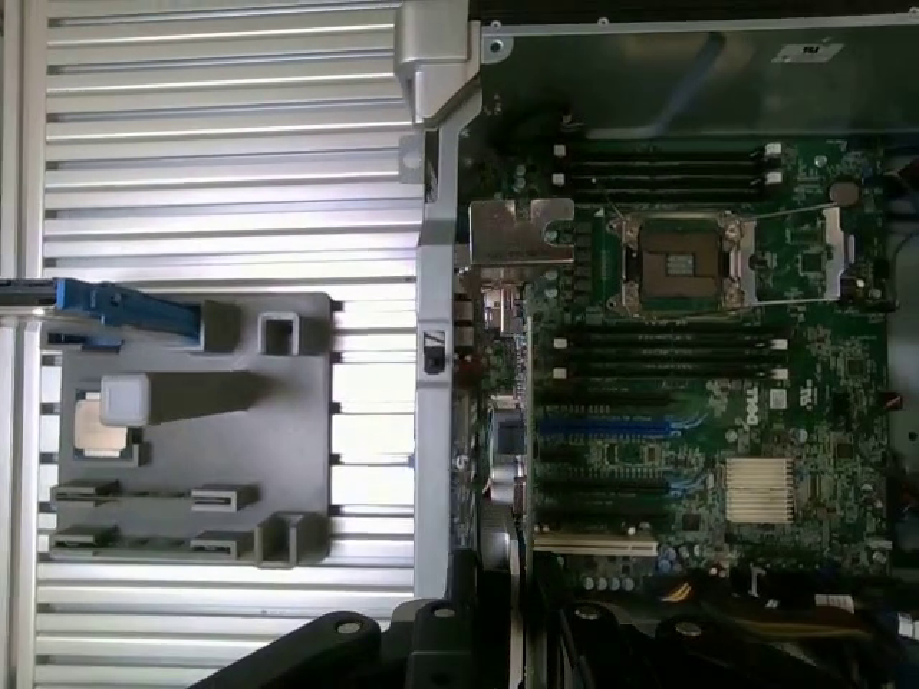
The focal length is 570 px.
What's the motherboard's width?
282 mm.
